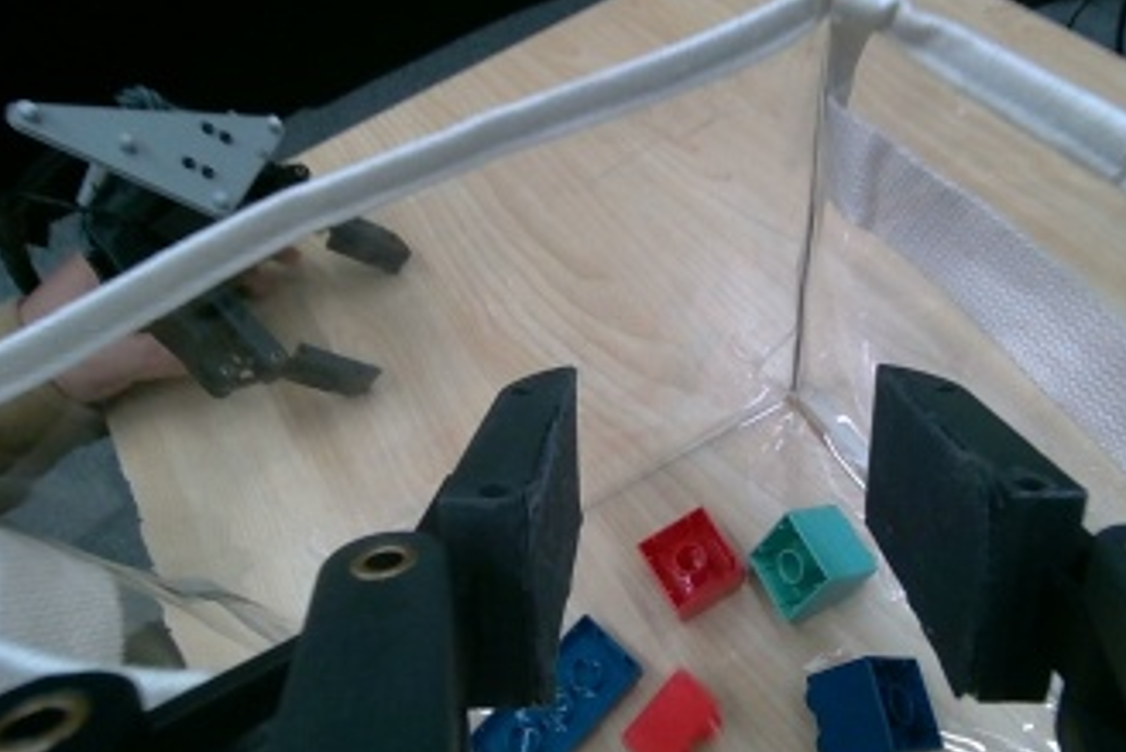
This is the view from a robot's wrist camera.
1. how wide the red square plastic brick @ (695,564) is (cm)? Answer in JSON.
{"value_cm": 3.1}
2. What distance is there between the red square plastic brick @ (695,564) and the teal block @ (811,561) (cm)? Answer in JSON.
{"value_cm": 4.6}
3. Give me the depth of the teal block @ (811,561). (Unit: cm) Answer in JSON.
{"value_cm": 28.7}
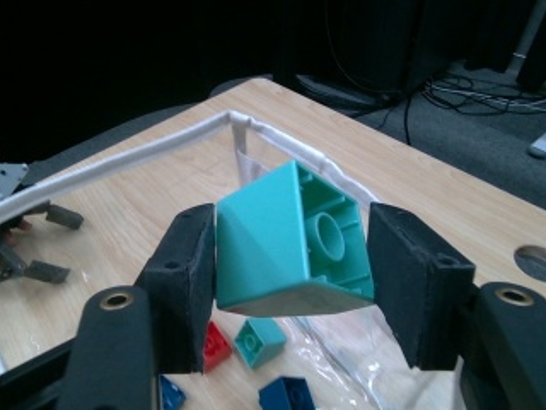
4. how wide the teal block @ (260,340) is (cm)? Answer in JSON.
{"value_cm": 4.3}
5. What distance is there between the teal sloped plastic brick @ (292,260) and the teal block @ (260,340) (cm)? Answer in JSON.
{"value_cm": 27.2}
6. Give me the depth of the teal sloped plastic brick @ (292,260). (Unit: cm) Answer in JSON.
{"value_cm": 8.0}
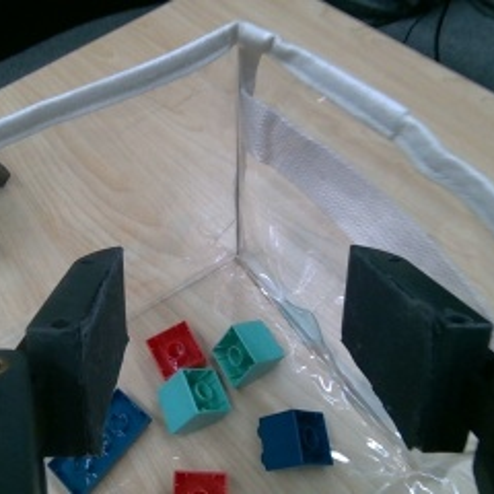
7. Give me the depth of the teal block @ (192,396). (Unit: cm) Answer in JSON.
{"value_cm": 28.4}
